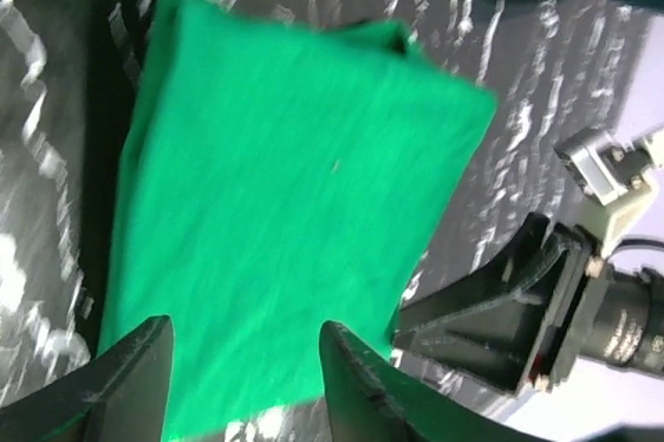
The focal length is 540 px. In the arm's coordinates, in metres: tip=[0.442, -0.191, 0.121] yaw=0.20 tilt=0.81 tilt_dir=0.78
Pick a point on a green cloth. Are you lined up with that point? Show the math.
Green cloth: at (295, 155)
Spot straight below the gripper: (80, 221)
Error right in the picture ≈ 0.093 m
Error up in the picture ≈ 0.018 m
Picture right, in the arm's axes = (cos(yaw), sin(yaw)) = (cos(0.20), sin(0.20)) = (0.980, 0.199)
Picture up, in the arm's axes = (-sin(yaw), cos(yaw)) = (-0.199, 0.980)
Move = error right × picture right + error up × picture up = 0.093 × (0.980, 0.199) + 0.018 × (-0.199, 0.980) = (0.088, 0.036) m
New position = tip + move = (0.442, -0.191) + (0.088, 0.036) = (0.530, -0.155) m
Length of the move = √(0.088² + 0.036²) = 0.095 m
Lined up (within 0.02 m)? 0.095 ≥ 0.02, so no
